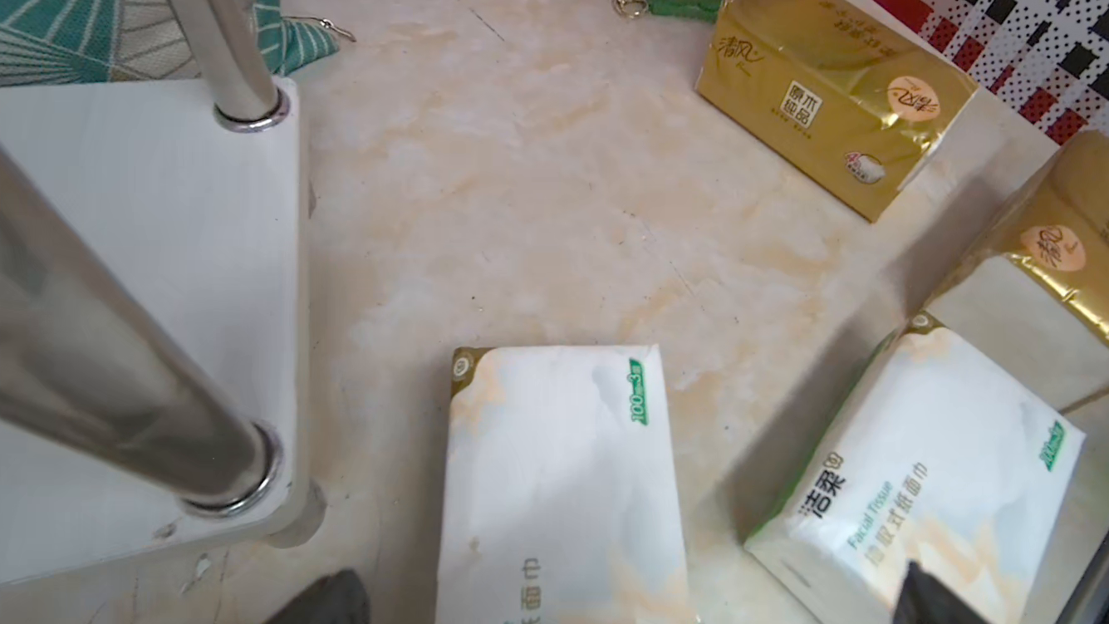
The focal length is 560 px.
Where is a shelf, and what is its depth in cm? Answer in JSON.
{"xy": [73, 312], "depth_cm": 10.4}
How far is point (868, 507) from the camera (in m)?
0.217
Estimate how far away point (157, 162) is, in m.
0.233
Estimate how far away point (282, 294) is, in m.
0.213
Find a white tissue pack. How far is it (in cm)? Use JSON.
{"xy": [558, 485], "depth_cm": 20.0}
